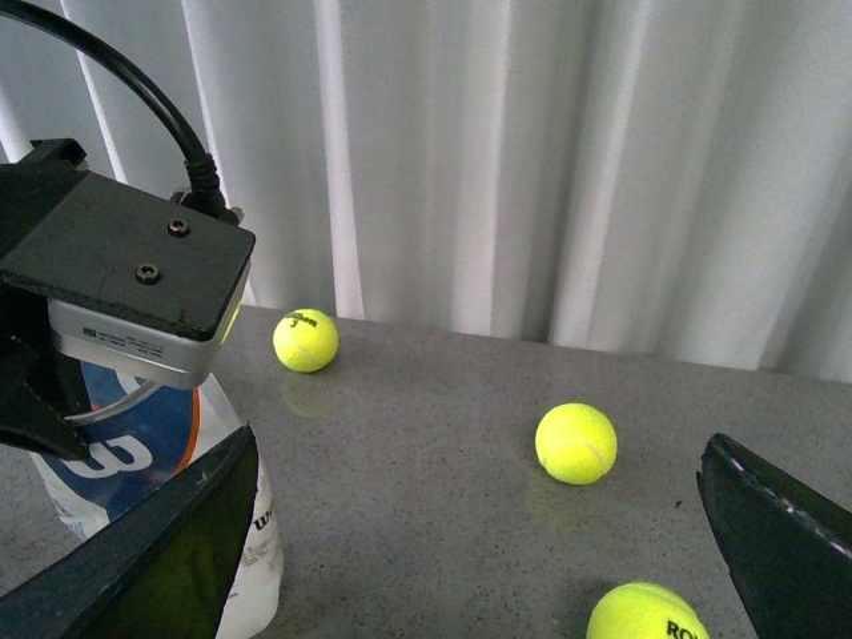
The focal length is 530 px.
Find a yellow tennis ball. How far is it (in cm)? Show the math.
Position in the image: (575, 435)
Edge pixels: (535, 443), (617, 443)
Span in pixels = 617 - 535 = 82 px
Real span ≈ 6.6 cm
Distance from the camera = focal length × real span / span in pixels = 530 × 6.6 / 82 = 42.7 cm
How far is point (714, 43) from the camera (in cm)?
47.4
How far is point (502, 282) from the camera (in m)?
0.621
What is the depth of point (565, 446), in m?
0.431
